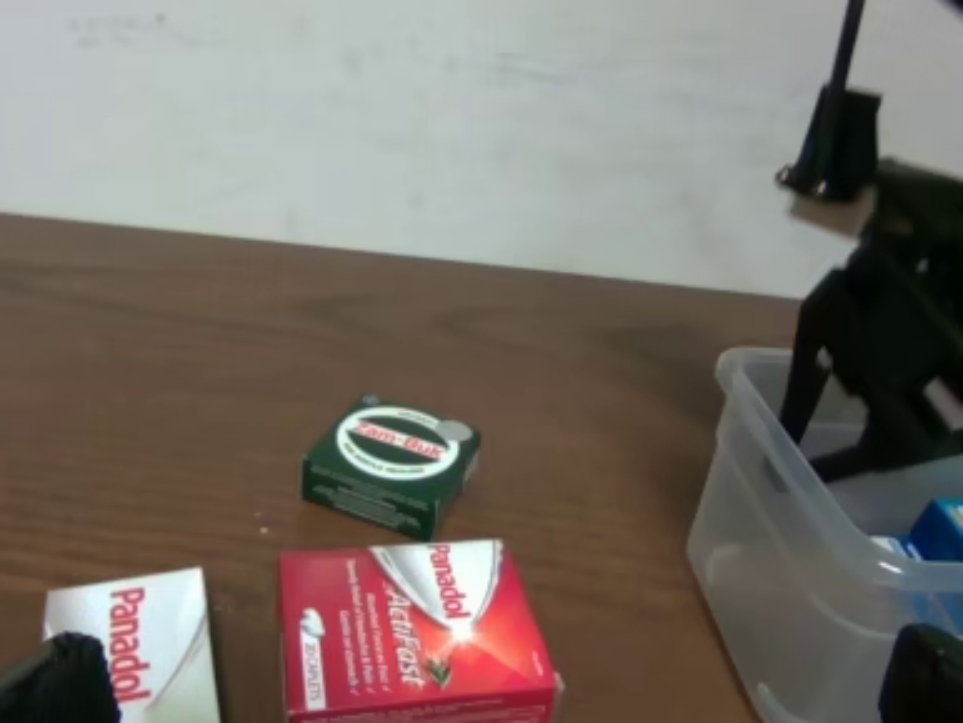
Question: How far away along the pointing direction is the red box at (418, 674) from the gripper fingertips? Answer in a sentence.
Answer: Along where the gripper points, the separation between its tips and the red box at (418, 674) is 12.3 centimeters.

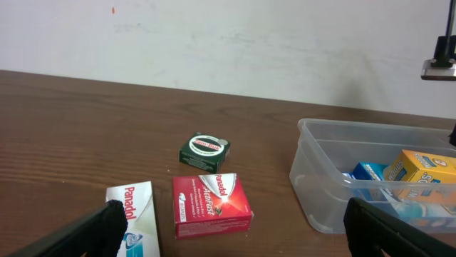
Question: How far away along the pointing direction is the yellow box at (418, 167) from the gripper fingertips? Answer in a sentence.
Answer: Along where the gripper points, the separation between its tips and the yellow box at (418, 167) is 17.7 centimeters.

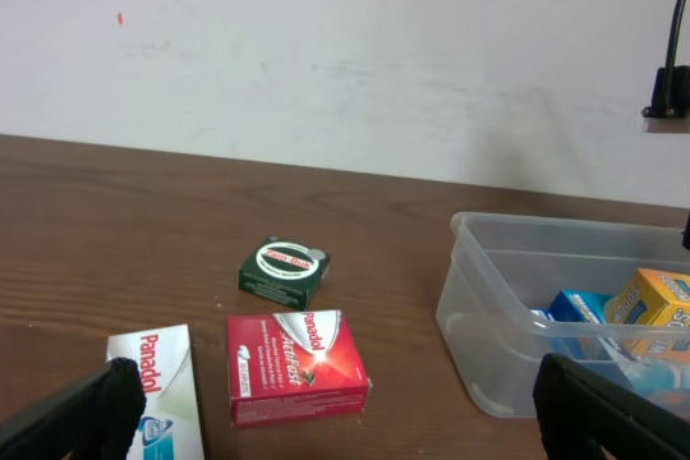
Question: How far away along the pointing direction is the red box at (298, 378) from the gripper fingertips? Answer in a sentence.
Answer: Along where the gripper points, the separation between its tips and the red box at (298, 378) is 12.3 centimeters.

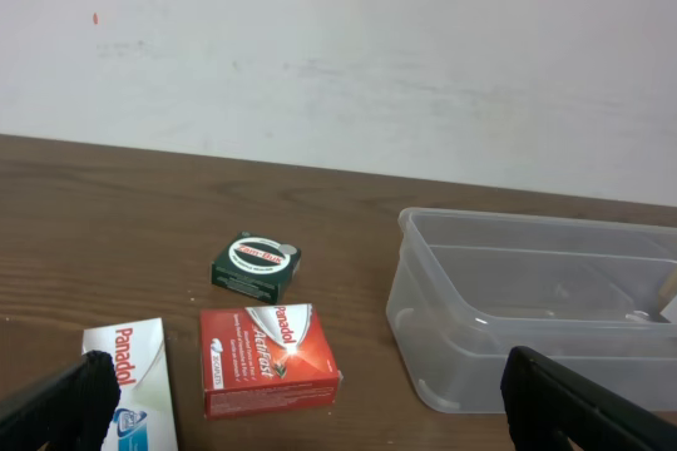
Question: How far away along the pointing direction is the green box at (253, 267) from the gripper fingertips? Answer in a sentence.
Answer: Along where the gripper points, the separation between its tips and the green box at (253, 267) is 23.5 centimeters.

